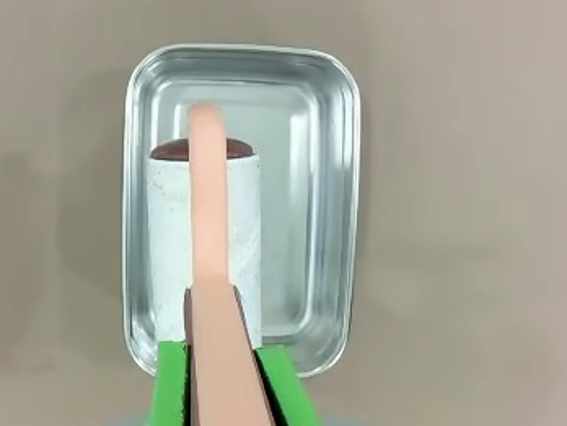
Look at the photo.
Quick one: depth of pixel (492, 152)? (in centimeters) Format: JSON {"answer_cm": 40.0}
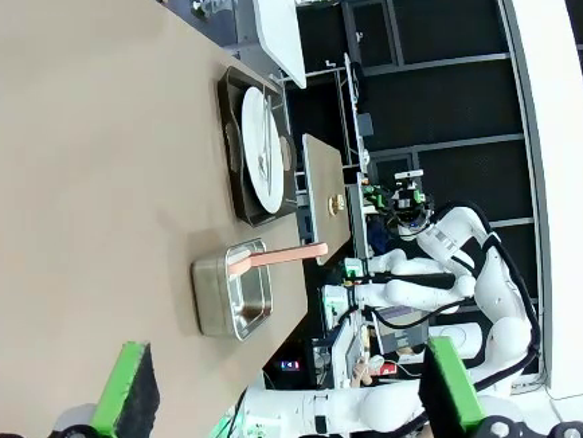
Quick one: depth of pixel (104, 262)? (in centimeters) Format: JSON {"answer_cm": 45.0}
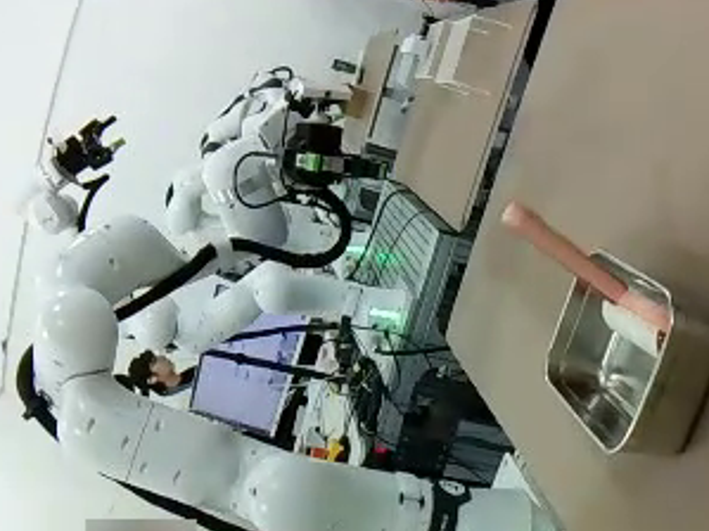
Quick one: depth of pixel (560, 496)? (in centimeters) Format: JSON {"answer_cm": 76.1}
